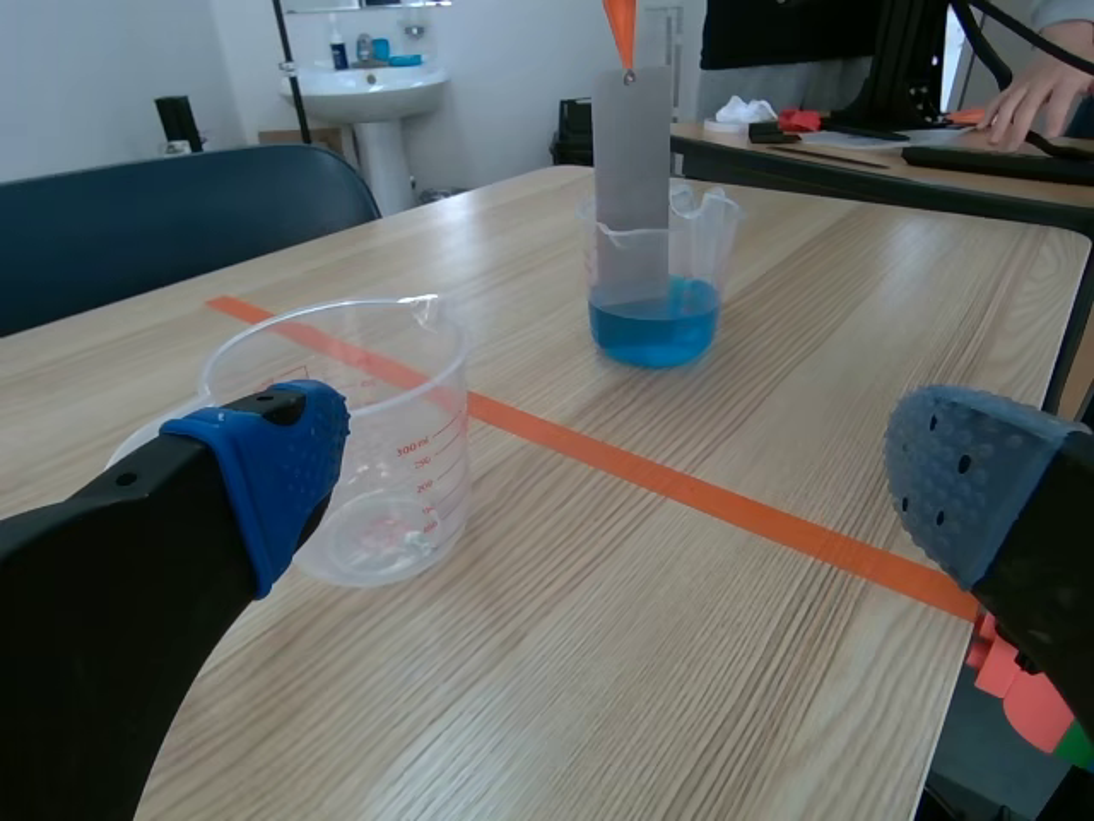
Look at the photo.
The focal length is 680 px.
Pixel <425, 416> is 3 inches above the table.
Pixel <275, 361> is 3 inches above the table.
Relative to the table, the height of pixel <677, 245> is 3 inches.
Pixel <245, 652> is 0 inches above the table.
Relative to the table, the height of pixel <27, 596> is 6 inches.
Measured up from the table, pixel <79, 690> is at 5 inches.
